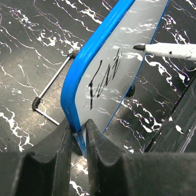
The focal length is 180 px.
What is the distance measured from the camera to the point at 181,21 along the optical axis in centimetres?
53.1

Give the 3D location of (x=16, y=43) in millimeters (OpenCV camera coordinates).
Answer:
(-176, -119, 368)

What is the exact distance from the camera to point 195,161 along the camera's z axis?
0.03 metres

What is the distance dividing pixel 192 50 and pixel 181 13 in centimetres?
50.9

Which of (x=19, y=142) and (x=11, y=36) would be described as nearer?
(x=19, y=142)

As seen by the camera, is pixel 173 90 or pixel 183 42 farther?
pixel 183 42

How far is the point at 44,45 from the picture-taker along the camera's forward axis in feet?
1.27

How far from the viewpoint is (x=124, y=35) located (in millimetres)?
116

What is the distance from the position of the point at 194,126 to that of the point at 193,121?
1.2cm

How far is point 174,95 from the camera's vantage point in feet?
1.51

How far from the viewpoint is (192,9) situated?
55.8 centimetres

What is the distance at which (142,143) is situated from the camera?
1.318 feet

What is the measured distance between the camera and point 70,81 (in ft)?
0.25

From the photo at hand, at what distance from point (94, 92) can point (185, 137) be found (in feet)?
1.31

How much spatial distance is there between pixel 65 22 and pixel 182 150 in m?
0.41

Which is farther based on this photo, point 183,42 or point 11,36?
point 183,42

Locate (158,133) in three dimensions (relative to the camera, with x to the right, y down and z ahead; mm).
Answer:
(139, 83, 422)
